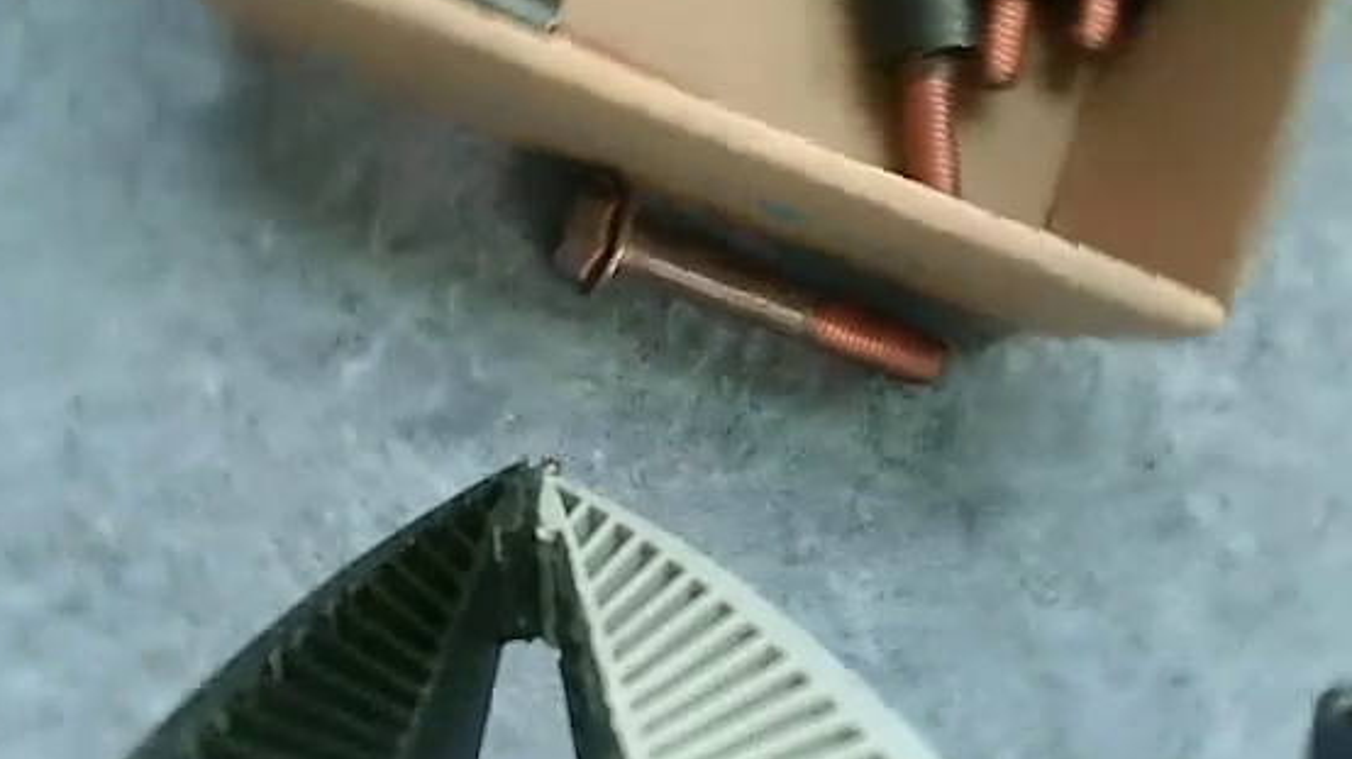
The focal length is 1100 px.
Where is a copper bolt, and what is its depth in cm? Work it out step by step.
Position in the image: (601, 245)
Edge pixels: (564, 232), (898, 324)
Size in the image = √((898 - 564)² + (324 - 232)²) = 346 px
Actual size ≈ 6.4 cm
Distance = focal length × actual size / size in the image = 1100 × 6.4 / 346 = 20.3 cm
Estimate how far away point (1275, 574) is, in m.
0.22
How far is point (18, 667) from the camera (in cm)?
17.2
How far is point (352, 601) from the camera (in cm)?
10.7
